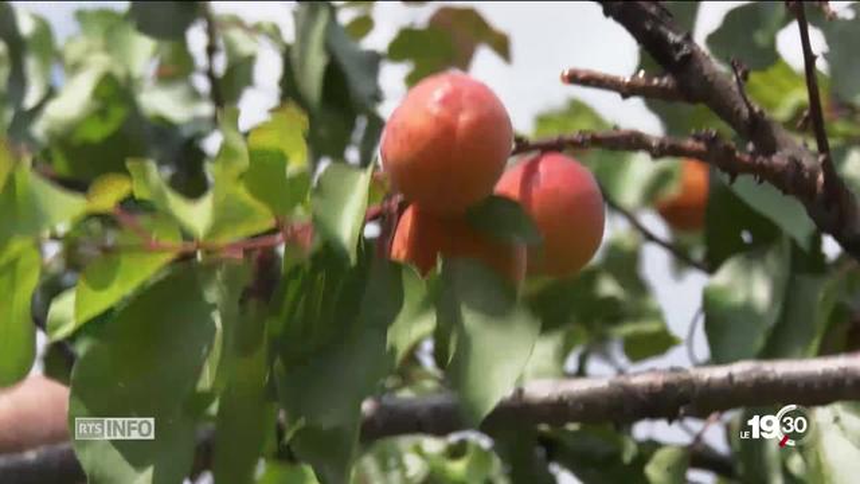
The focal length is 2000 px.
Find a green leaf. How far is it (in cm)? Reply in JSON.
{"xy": [484, 335], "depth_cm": 67.5}
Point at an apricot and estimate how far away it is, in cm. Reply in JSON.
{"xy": [446, 143], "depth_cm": 70.8}
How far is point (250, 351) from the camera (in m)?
0.685
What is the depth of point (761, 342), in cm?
85.5
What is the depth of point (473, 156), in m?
0.704
